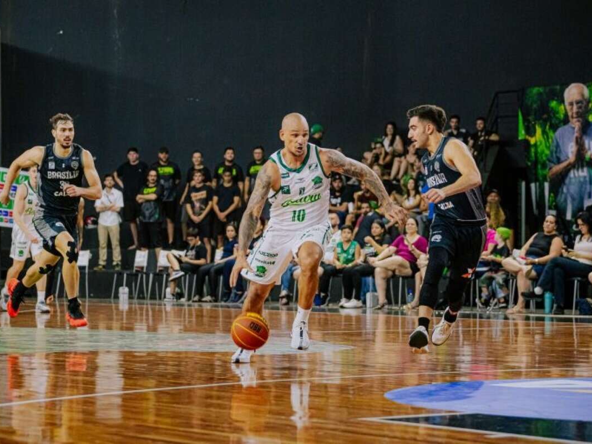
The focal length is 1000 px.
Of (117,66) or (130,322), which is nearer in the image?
(130,322)

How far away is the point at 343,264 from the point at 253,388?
37.0ft

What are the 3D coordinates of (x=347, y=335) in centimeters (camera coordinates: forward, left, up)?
(928, -47, -106)

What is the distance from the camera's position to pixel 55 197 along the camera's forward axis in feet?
31.9

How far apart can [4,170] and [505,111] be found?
10330 mm

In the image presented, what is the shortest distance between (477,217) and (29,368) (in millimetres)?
3478

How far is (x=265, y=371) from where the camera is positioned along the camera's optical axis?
19.2 ft

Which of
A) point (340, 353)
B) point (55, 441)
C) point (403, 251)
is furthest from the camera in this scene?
point (403, 251)

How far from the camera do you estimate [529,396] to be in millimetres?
4688

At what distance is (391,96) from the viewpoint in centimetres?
2022

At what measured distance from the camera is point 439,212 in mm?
7560

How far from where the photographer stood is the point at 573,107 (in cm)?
1633

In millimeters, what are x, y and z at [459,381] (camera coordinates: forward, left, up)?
(5353, -876, -854)

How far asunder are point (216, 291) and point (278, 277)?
11.5 meters

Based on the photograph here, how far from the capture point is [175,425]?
3.84 meters

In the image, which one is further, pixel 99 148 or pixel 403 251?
pixel 99 148

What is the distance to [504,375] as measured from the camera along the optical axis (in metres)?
5.71

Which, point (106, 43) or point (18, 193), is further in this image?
point (106, 43)

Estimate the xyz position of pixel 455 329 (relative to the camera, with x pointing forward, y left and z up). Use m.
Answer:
(10.20, -1.63, -1.10)

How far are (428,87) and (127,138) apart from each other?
25.6ft

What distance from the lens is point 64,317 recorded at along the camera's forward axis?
40.1 ft

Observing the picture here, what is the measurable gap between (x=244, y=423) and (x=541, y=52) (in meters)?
15.8

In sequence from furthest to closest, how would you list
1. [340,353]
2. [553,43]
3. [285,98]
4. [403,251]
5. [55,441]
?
[285,98] → [553,43] → [403,251] → [340,353] → [55,441]
